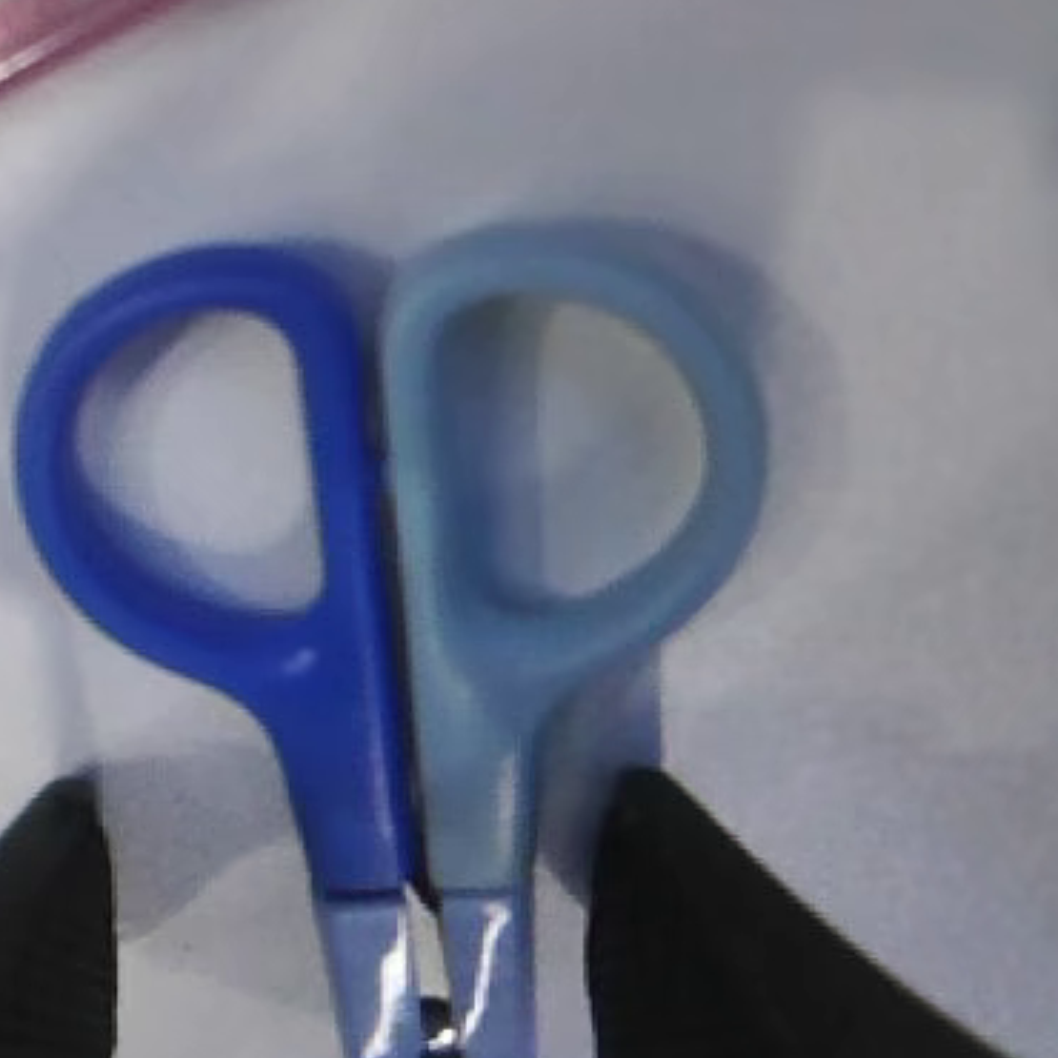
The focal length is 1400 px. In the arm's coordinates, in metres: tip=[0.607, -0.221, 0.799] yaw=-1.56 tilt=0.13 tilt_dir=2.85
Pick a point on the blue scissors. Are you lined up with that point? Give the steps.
Blue scissors: at (396, 633)
Where the gripper would land: (344, 815)
Offset right in the picture ≈ 0.004 m
Offset up in the picture ≈ 0.021 m
Picture right, in the arm's axes = (cos(yaw), sin(yaw)) = (cos(-1.56), sin(-1.56)) = (0.011, -1.000)
Picture up, in the arm's axes = (-sin(yaw), cos(yaw)) = (1.000, 0.011)
Move = offset right × picture right + offset up × picture up = 0.004 × (0.011, -1.000) + 0.021 × (1.000, 0.011) = (0.021, -0.004) m
New position = tip + move = (0.607, -0.221) + (0.021, -0.004) = (0.628, -0.225) m
Length of the move = √(0.021² + (-0.004)²) = 0.021 m
Lined up (within 0.02 m)? 0.021 ≥ 0.02, so no
